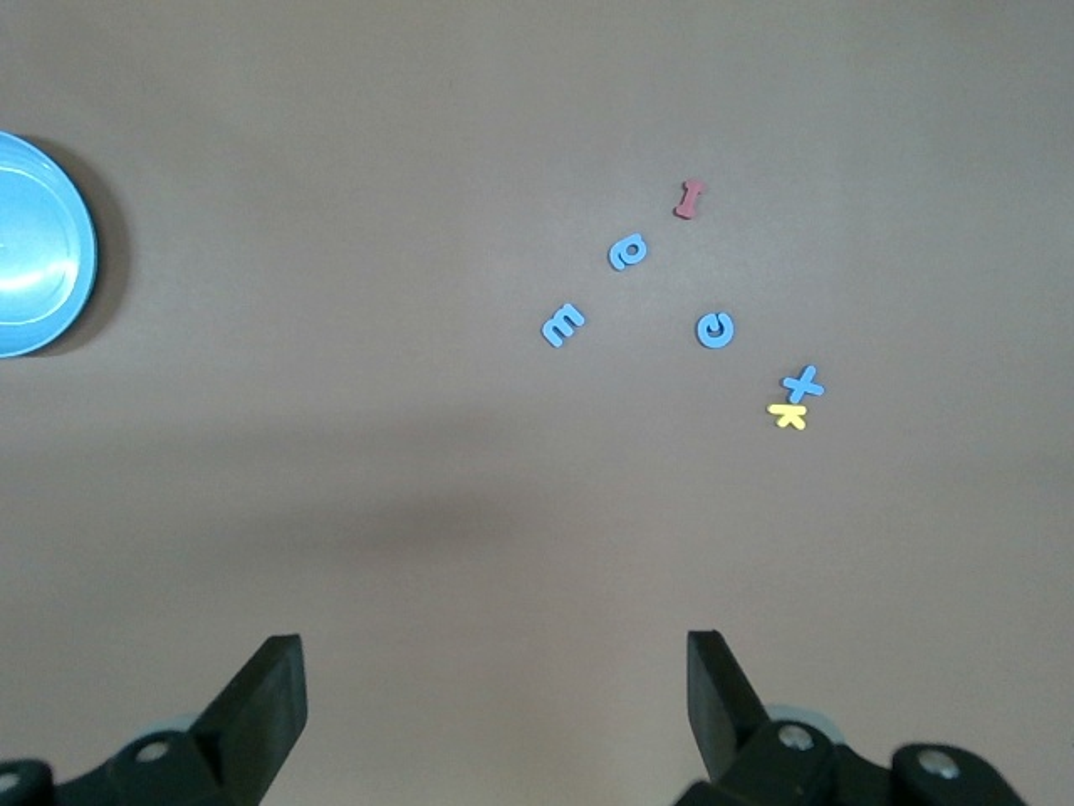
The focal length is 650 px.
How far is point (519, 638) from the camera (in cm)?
62.7
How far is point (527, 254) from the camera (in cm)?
58.3
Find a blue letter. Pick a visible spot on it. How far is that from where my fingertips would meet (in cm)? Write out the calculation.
Where the fingertips would meet: at (498, 642), depth: about 16.4 cm
Blue letter: at (557, 328), depth: about 59.0 cm
Ahead = object depth - fingertip depth = 59.0 - 16.4 = 42.6 cm
Right of the fingertips: about 2.6 cm
Down from the fingertips: about -13.0 cm
Total distance = sqrt(ahead^2 + right^2 + down^2) = sqrt(42.6^2 + 2.6^2 + (-13.0)^2) = 44.6 cm
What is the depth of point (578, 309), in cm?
58.8
